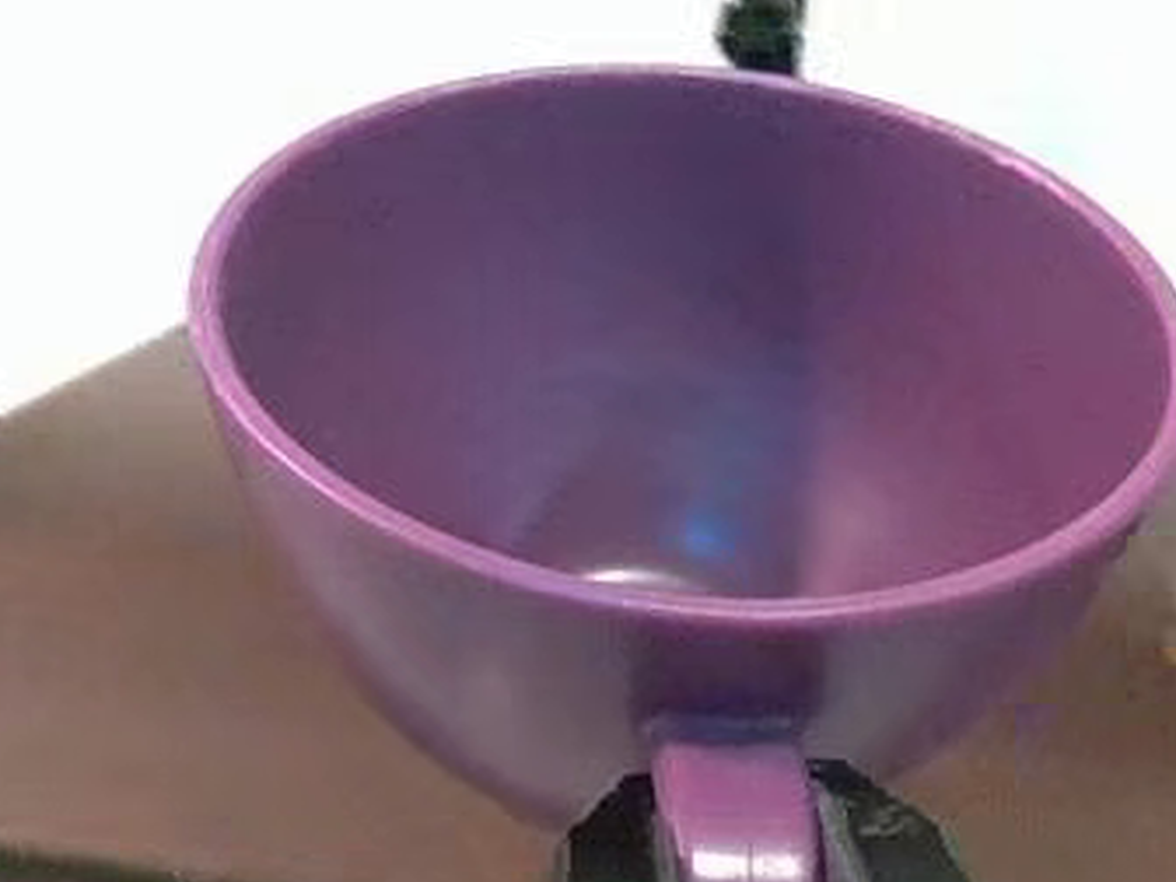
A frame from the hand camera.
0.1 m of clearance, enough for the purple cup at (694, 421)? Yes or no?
Yes
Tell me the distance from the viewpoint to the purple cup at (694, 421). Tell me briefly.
Measured from the camera, the purple cup at (694, 421) is 0.184 m away.
